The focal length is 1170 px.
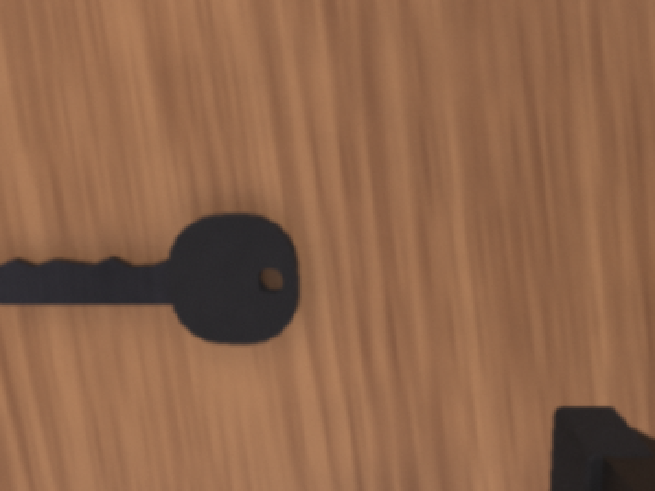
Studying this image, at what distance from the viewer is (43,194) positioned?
0.188m

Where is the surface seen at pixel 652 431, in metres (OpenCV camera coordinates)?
(0.049, 0.028, 0.179)

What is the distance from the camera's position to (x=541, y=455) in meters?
0.183

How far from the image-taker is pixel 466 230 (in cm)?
17.7

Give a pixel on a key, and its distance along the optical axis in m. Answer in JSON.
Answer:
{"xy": [188, 280], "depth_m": 0.183}

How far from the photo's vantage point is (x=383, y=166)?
0.582 ft

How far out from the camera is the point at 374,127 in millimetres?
176

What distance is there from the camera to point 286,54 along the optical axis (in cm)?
17.6

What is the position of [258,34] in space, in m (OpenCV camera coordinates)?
(-0.010, -0.032, 0.176)

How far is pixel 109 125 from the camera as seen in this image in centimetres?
18.3

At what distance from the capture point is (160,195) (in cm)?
18.4
